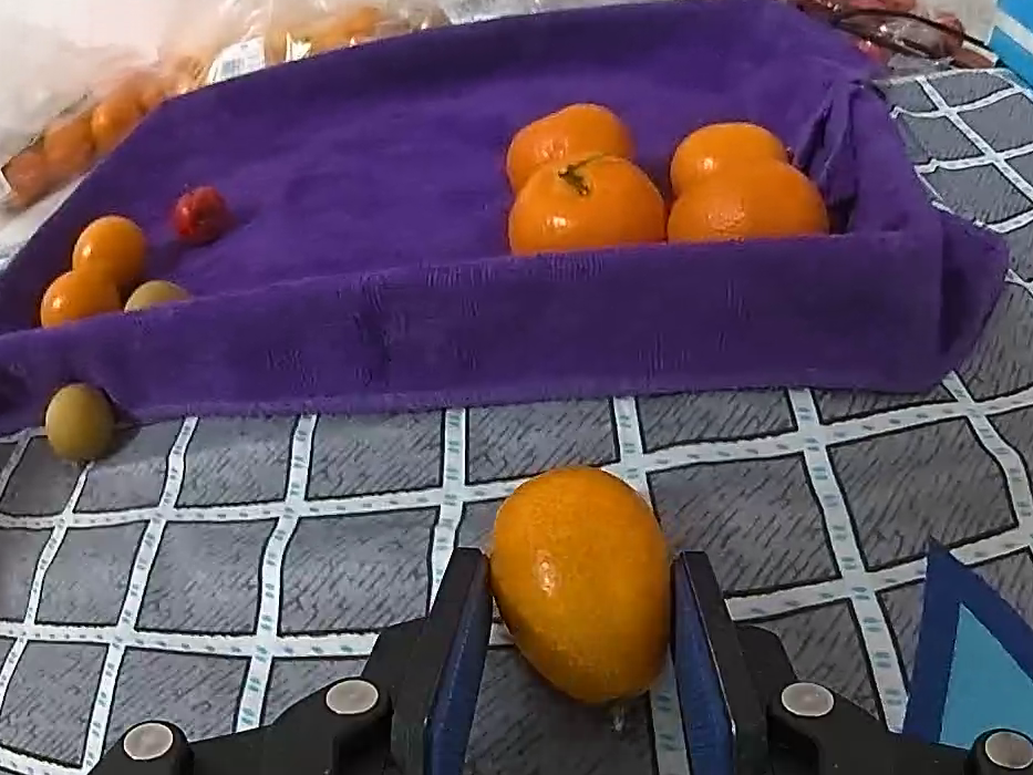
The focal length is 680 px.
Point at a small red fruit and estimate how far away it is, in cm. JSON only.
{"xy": [198, 210], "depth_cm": 23.5}
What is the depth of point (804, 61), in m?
0.232
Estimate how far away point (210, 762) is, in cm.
6.7
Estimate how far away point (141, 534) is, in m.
0.154
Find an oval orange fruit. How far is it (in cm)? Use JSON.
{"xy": [581, 597], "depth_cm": 10.3}
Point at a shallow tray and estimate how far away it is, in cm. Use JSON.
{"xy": [455, 330], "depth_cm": 15.8}
